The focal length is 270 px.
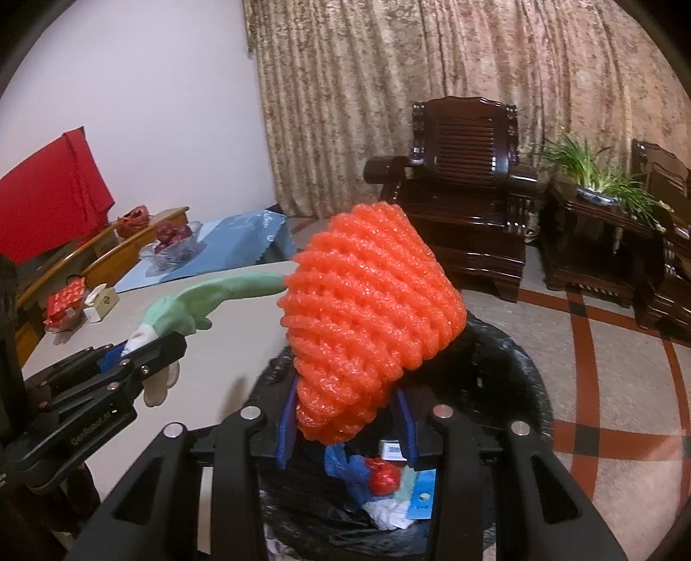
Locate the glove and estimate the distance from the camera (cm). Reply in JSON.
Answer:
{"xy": [199, 298], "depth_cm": 15.8}

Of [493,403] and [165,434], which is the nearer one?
[165,434]

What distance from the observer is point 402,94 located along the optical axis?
58.63 inches

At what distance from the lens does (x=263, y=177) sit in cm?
239.9

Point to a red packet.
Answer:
(65, 302)

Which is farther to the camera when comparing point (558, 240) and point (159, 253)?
point (558, 240)

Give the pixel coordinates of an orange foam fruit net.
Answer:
[372, 319]

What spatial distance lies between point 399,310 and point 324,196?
2.456m

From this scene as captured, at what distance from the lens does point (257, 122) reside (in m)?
2.132

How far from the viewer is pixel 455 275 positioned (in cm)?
134.6

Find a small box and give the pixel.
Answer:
(102, 302)

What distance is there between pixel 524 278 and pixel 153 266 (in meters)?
1.768

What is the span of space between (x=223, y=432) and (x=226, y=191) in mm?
2459

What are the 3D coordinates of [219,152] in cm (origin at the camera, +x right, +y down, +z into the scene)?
(-110.6, -124.5, 189.8)

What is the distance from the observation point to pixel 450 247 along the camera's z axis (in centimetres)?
116.7

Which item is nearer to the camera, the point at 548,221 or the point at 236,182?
the point at 548,221

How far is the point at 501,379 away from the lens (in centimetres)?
27.4

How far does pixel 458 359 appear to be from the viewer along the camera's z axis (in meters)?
0.330

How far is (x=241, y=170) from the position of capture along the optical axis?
2.153 metres

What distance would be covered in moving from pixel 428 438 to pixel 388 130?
2171mm

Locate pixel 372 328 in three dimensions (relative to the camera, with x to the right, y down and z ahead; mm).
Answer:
(9, 11, 89)
